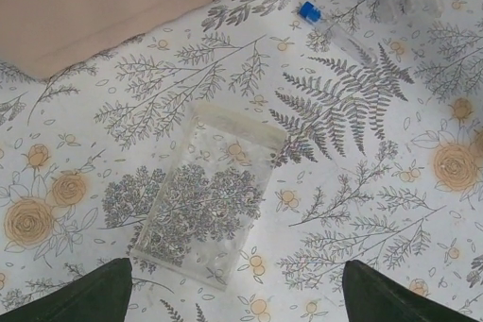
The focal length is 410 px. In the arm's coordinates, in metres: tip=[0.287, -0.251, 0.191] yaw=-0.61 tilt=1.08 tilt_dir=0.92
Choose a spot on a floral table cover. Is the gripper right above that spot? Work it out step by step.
Floral table cover: pixel (457, 175)
Where the gripper would land: (224, 285)
Gap right in the picture: about 0.205 m
Gap up in the picture: about 0.097 m
Picture right, in the arm's axes = (cos(yaw), sin(yaw)) = (cos(-0.61), sin(-0.61)) = (0.820, -0.573)
Picture up, in the arm's axes = (-sin(yaw), cos(yaw)) = (0.573, 0.820)
Move = gap right * picture right + gap up * picture up = 0.205 * (0.820, -0.573) + 0.097 * (0.573, 0.820) = (0.224, -0.038) m
Goal = tip + move = (0.287, -0.251) + (0.224, -0.038) = (0.511, -0.289) m
Length of the move = sqrt(0.224^2 + (-0.038)^2) = 0.227 m
Lined up (within 0.02 m)? 0.227 >= 0.02, so no
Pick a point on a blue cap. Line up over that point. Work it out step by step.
Blue cap: pixel (310, 13)
Where the gripper would land: (224, 285)
Gap right in the picture: about 0.075 m
Gap up in the picture: about 0.245 m
Picture right, in the arm's axes = (cos(yaw), sin(yaw)) = (cos(-0.61), sin(-0.61)) = (0.820, -0.573)
Picture up, in the arm's axes = (-sin(yaw), cos(yaw)) = (0.573, 0.820)
Move = gap right * picture right + gap up * picture up = 0.075 * (0.820, -0.573) + 0.245 * (0.573, 0.820) = (0.202, 0.158) m
Goal = tip + move = (0.287, -0.251) + (0.202, 0.158) = (0.489, -0.093) m
Length of the move = sqrt(0.202^2 + 0.158^2) = 0.256 m
Lined up to begin with (within 0.02 m)? 0.256 >= 0.02, so no
